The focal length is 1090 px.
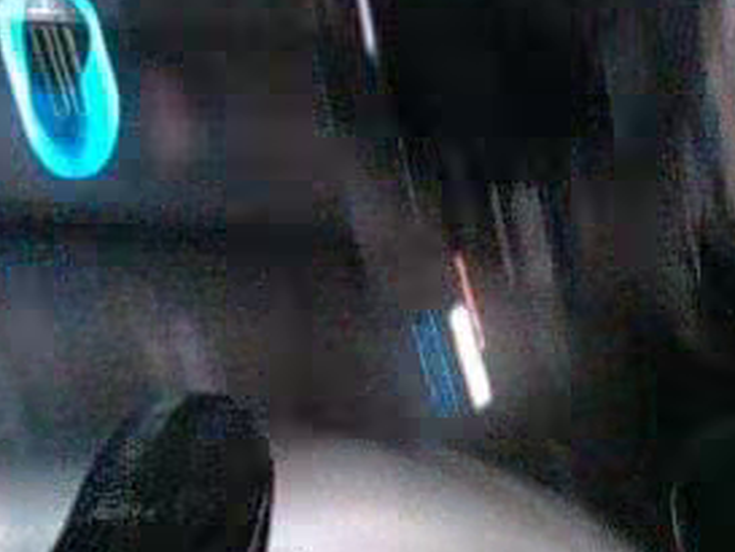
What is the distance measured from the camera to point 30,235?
1.284ft

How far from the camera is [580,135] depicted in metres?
0.381

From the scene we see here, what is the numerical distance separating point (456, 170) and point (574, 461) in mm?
118

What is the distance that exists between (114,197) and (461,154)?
0.403ft

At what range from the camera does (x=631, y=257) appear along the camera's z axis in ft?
1.298

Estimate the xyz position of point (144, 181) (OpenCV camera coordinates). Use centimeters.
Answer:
(-7.8, -3.2, 39.0)

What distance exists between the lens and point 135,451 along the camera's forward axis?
0.085 meters

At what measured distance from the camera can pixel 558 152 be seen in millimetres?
383

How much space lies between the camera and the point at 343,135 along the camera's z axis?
385 millimetres

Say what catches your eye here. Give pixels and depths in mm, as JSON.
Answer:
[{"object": "dark control panel", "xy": [52, 71], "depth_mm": 377}]

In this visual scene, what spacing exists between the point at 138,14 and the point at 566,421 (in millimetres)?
210

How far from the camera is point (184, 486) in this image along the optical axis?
0.260ft

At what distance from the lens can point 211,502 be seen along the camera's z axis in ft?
0.257

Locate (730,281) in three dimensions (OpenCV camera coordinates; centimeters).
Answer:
(13.1, 0.2, 39.2)
